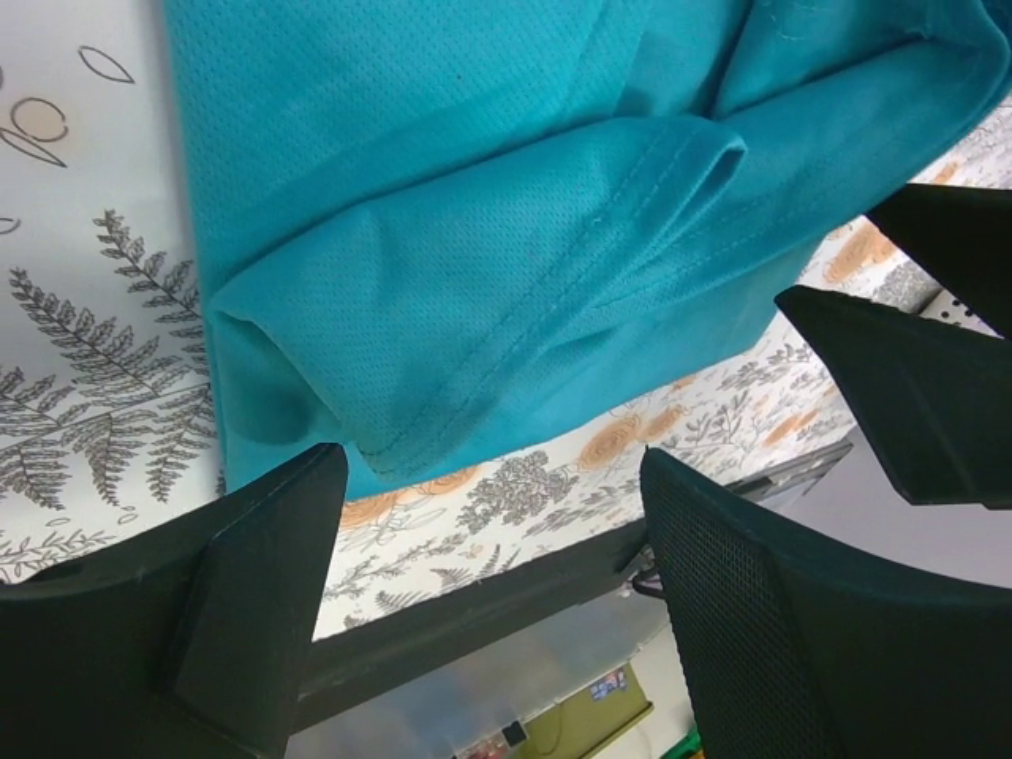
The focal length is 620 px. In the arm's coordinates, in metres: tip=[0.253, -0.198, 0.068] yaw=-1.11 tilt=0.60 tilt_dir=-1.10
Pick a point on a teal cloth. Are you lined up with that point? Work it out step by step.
Teal cloth: at (486, 220)
Where the gripper would land, going straight down: (455, 418)
Error right in the image ≈ 0.022 m
Error up in the image ≈ 0.042 m
Image right, in the arm's axes = (cos(yaw), sin(yaw)) = (cos(-1.11), sin(-1.11)) = (0.445, -0.896)
Image up, in the arm's axes = (-sin(yaw), cos(yaw)) = (0.896, 0.445)
Move = error right × image right + error up × image up = 0.022 × (0.445, -0.896) + 0.042 × (0.896, 0.445) = (0.047, -0.001) m
New position = tip + move = (0.253, -0.198) + (0.047, -0.001) = (0.300, -0.199) m
Distance to move = √(0.047² + (-0.001)²) = 0.047 m
Lined up (within 0.02 m)? 0.047 ≥ 0.02, so no
